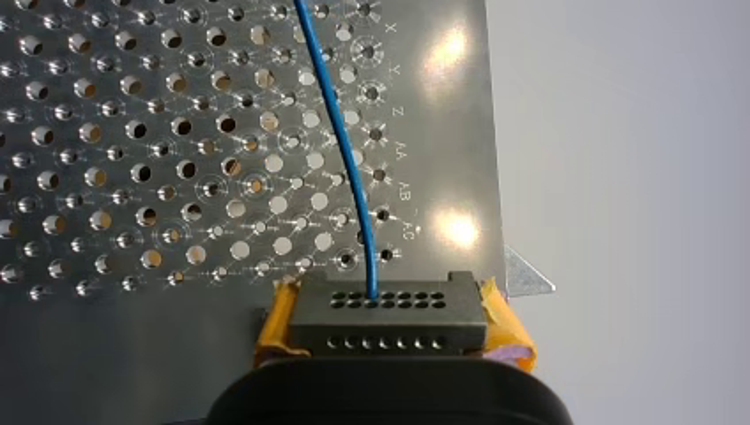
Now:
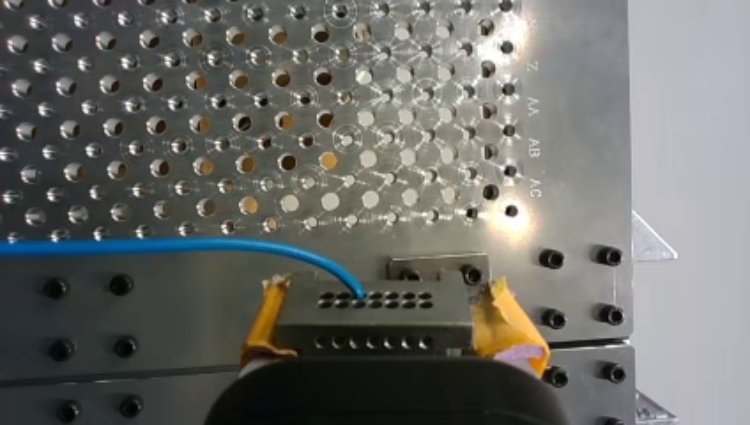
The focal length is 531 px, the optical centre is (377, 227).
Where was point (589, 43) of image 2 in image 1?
[453, 88]
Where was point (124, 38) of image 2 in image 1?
out of view
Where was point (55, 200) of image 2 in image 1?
out of view
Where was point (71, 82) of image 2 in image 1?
out of view
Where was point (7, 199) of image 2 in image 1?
out of view
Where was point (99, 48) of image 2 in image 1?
out of view
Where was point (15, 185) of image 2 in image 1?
out of view
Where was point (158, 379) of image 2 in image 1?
out of view
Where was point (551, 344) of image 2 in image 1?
hidden
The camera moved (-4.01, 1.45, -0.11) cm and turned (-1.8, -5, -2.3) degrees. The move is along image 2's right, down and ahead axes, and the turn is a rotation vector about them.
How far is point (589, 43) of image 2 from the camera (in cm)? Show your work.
Same point in image 1: (453, 88)
Lens distortion: small
Corrected for the turn = (453, 88) rotated by (1.8, 5, 2.3) degrees = (508, 72)
Disparity in x = 508 - 589 = -81 px
Pixels from centre = 508 - 377 = 131 px
Depth = (focal length · move right - pixels from centre · move ahead) / disparity = (531 · (-4.01) - 131 · (-0.11)) / (-81) = (-2129.31 - (-14.41)) / (-81) = -2114.9 / (-81) = 26.1 cm
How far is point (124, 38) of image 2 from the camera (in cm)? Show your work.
Same point in image 1: out of view, so can't triangulate
Estimated depth ≈ 25.0 cm
